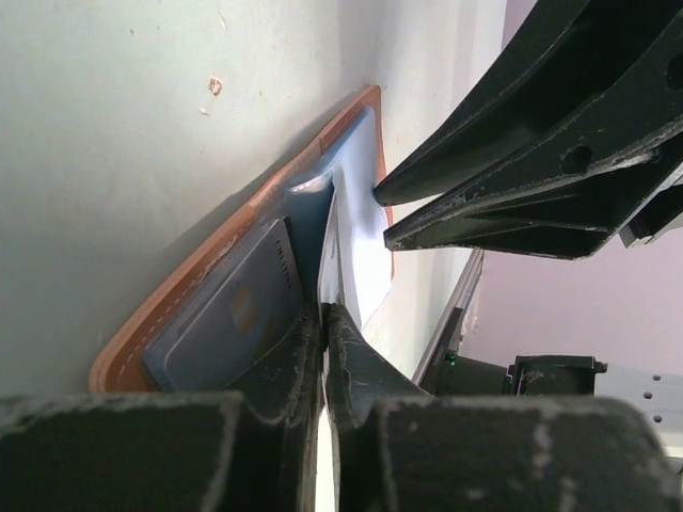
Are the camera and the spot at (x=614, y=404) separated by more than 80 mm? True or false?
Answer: False
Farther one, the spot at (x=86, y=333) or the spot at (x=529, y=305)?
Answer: The spot at (x=529, y=305)
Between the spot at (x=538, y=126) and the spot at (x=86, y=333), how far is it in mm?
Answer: Approximately 156 mm
